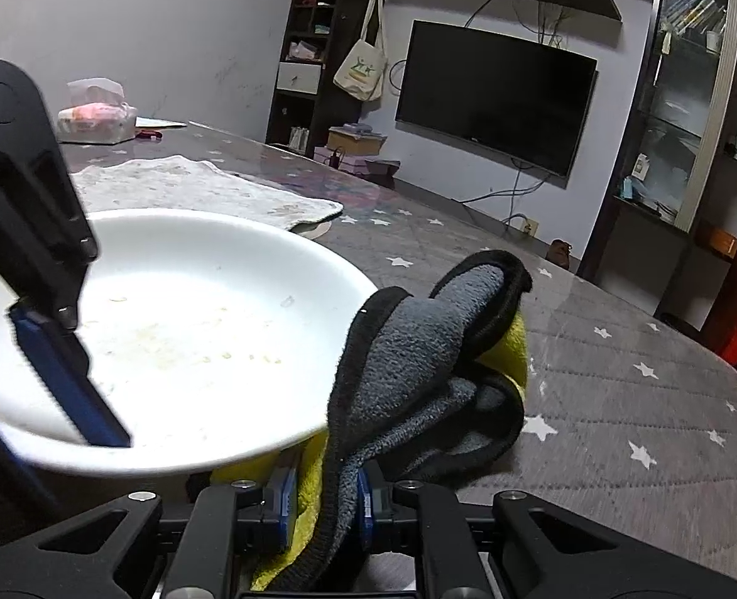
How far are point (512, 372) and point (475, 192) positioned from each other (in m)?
2.381

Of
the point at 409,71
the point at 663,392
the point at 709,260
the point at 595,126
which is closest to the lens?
the point at 663,392

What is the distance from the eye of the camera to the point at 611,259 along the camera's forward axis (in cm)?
196.2

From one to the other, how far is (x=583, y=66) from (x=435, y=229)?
195.9 cm

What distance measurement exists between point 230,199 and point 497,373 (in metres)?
0.387

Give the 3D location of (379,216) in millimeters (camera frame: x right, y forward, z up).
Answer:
(13, 546, 97)

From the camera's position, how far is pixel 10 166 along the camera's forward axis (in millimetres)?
114

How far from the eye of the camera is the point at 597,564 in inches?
2.22

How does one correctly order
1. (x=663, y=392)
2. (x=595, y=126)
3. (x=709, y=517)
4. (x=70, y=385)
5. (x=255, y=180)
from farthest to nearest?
1. (x=595, y=126)
2. (x=255, y=180)
3. (x=663, y=392)
4. (x=709, y=517)
5. (x=70, y=385)

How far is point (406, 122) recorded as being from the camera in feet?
8.497

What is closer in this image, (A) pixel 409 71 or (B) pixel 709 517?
(B) pixel 709 517

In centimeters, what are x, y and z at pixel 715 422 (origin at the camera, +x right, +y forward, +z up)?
(29.2, 30.3, -9.1)

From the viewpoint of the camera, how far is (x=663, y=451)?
251 mm

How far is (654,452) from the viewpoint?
249 millimetres

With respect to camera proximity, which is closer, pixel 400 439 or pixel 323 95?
pixel 400 439

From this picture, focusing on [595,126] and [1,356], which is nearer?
[1,356]

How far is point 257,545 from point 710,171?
1.951 meters

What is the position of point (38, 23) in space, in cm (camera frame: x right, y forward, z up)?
(-138.9, 141.3, 127.5)

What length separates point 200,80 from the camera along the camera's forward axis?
2251 millimetres

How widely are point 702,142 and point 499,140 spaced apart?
3.552 ft

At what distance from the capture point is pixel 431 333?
0.151 meters

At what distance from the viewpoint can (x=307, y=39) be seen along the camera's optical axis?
8.175ft

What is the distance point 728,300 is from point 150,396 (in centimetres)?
222.7
